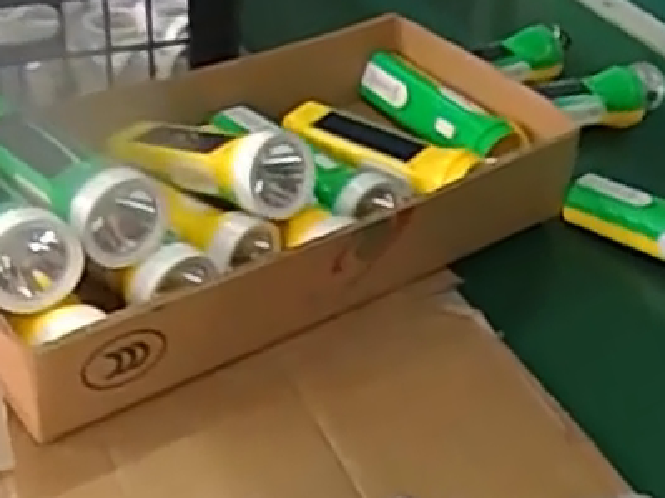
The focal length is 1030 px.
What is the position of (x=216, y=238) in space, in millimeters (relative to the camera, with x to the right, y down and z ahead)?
(-69, -7, 627)

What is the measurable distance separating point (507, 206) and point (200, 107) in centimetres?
25.0

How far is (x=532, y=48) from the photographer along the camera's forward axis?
93.2cm

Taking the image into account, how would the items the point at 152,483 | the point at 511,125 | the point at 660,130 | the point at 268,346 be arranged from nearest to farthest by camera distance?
1. the point at 152,483
2. the point at 268,346
3. the point at 511,125
4. the point at 660,130

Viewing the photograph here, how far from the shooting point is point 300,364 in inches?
23.85

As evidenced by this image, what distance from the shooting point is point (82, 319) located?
534 millimetres

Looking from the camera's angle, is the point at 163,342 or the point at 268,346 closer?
the point at 163,342

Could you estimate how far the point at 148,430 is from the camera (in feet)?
1.866

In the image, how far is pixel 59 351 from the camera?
1.692ft

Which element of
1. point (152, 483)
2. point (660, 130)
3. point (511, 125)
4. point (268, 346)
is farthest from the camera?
point (660, 130)

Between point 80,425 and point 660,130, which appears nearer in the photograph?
point 80,425

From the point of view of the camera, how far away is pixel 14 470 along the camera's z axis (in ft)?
1.760

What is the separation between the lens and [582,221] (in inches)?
29.47

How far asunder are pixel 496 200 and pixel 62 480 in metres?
0.331

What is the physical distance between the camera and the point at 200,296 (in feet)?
1.819

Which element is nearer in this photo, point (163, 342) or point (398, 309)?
point (163, 342)

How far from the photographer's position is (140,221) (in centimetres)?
57.9

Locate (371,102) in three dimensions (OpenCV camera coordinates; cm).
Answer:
(3.2, -12.1, 84.8)

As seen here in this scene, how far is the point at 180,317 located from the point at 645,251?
0.348 meters

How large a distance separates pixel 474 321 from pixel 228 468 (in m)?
0.186

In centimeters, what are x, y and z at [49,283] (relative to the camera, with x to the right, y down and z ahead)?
(-15.0, 1.8, 56.2)

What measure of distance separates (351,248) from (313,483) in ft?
0.474

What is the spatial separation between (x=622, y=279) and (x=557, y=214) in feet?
0.220
